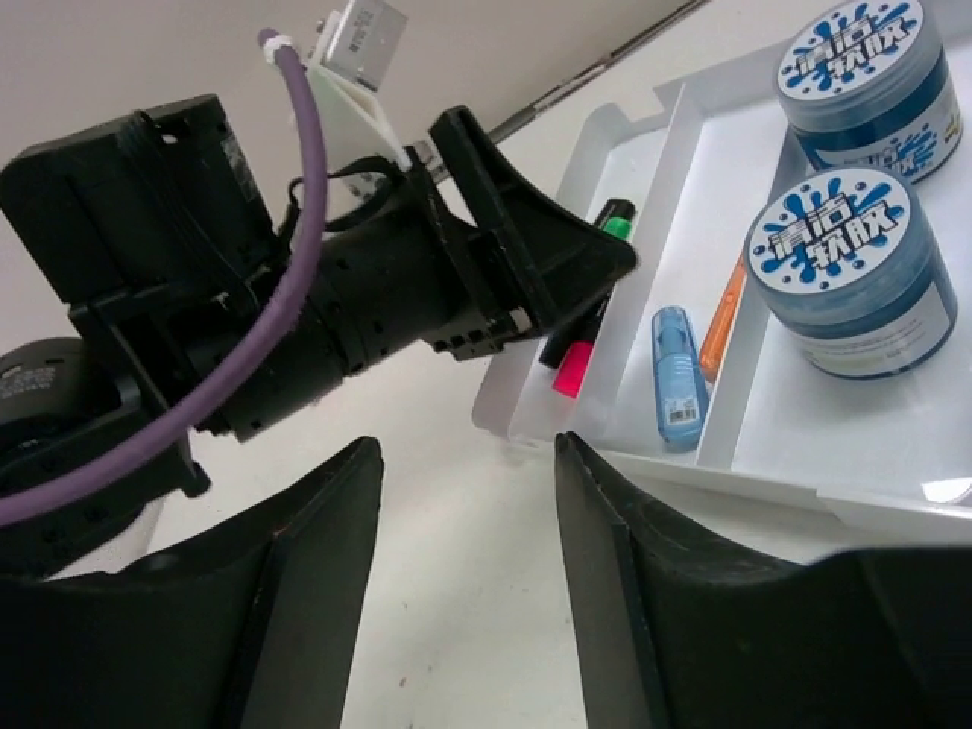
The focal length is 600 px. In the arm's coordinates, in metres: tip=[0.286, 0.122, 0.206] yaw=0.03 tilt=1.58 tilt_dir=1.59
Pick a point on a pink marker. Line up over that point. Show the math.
Pink marker: at (574, 368)
Going straight down, the gripper lands at: (769, 618)
Gap right in the image ~ -0.062 m
Gap up in the image ~ 0.158 m
Image right, in the arm's axes = (cos(yaw), sin(yaw)) = (cos(0.03), sin(0.03)) = (1.000, 0.030)
Image up, in the arm's axes = (-sin(yaw), cos(yaw)) = (-0.030, 1.000)
Move = gap right * image right + gap up * image up = -0.062 * (1.000, 0.030) + 0.158 * (-0.030, 1.000) = (-0.067, 0.156) m
Target = tip + move = (0.286, 0.122) + (-0.067, 0.156) = (0.219, 0.278) m
Distance to move = sqrt((-0.067)**2 + 0.156**2) = 0.170 m
Lined up already (within 0.02 m)? 0.170 >= 0.02, so no
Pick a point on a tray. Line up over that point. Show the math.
Tray: at (790, 395)
Going straight down, the gripper lands at: (769, 618)
Gap right in the image ~ 0.043 m
Gap up in the image ~ 0.094 m
Image right, in the arm's axes = (cos(yaw), sin(yaw)) = (cos(0.03), sin(0.03)) = (1.000, 0.030)
Image up, in the arm's axes = (-sin(yaw), cos(yaw)) = (-0.030, 1.000)
Move = gap right * image right + gap up * image up = 0.043 * (1.000, 0.030) + 0.094 * (-0.030, 1.000) = (0.040, 0.095) m
Target = tip + move = (0.286, 0.122) + (0.040, 0.095) = (0.326, 0.217) m
Distance to move = sqrt(0.040**2 + 0.095**2) = 0.103 m
Lined up already (within 0.02 m)? 0.103 >= 0.02, so no
